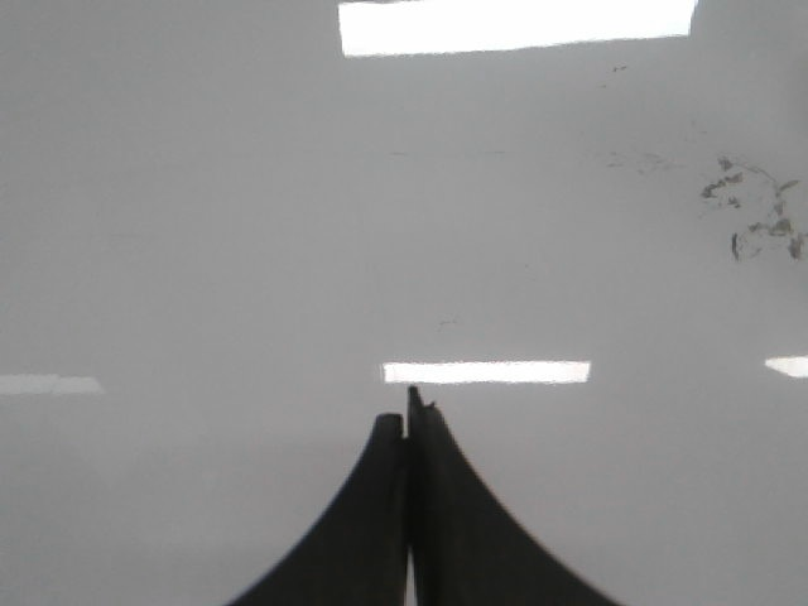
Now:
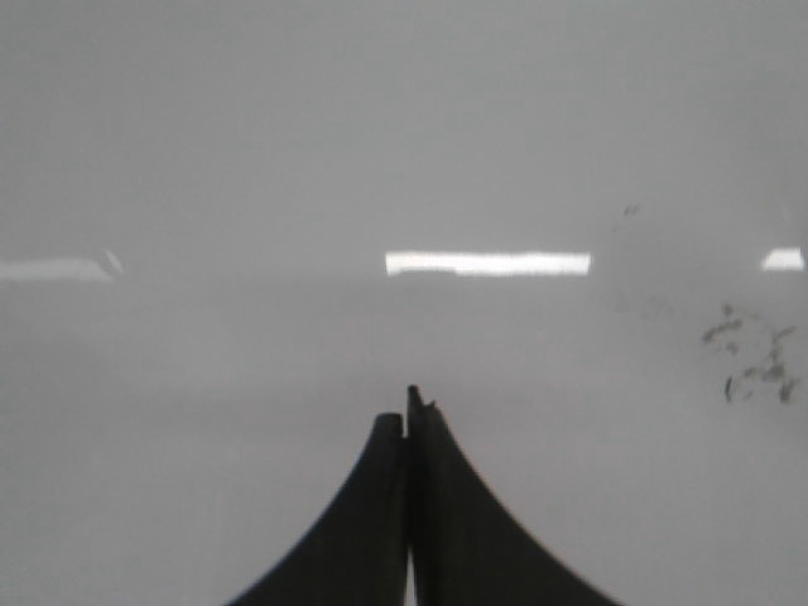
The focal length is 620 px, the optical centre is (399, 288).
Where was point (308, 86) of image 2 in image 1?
out of view
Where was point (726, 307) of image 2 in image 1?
[724, 161]
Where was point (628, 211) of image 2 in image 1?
[615, 71]
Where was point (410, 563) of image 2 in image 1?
on the gripper
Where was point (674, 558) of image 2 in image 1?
[695, 434]
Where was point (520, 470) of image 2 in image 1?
[517, 336]
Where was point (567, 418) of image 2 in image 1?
[565, 279]
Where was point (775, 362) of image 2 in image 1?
[781, 217]
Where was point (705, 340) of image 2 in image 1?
[705, 196]
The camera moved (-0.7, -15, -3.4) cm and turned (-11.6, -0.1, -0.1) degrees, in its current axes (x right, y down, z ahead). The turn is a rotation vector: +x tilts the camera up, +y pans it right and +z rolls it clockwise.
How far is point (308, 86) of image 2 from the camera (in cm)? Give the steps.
In image 1: out of view, so can't triangulate
Depth ~ 36.9 cm
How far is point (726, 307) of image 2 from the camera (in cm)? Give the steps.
In image 1: (724, 161)
Lens distortion: small
Corrected for the turn = (724, 161) rotated by (11.6, 0.1, 0.1) degrees = (747, 23)
Shift in y = 23 - 307 = -284 px
Pixels from centre = 23 - 288 = -265 px
Depth = (focal length * move down - pixels from centre * move ahead) / shift = (620 * (-15) - (-265) * (-3.4)) / (-284) = (-9300 - 901) / (-284) = -10201 / (-284) = 35.9 cm
